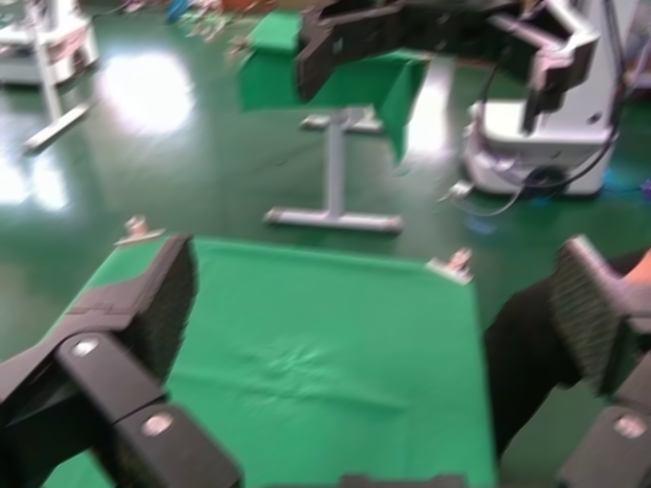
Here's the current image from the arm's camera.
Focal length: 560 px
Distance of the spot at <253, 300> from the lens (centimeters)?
about 86 cm
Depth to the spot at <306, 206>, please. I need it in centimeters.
about 231 cm
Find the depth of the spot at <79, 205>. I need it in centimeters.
about 226 cm
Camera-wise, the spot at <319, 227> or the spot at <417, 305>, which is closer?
the spot at <417, 305>
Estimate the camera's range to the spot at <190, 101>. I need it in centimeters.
about 316 cm
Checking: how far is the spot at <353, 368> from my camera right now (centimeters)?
about 77 cm
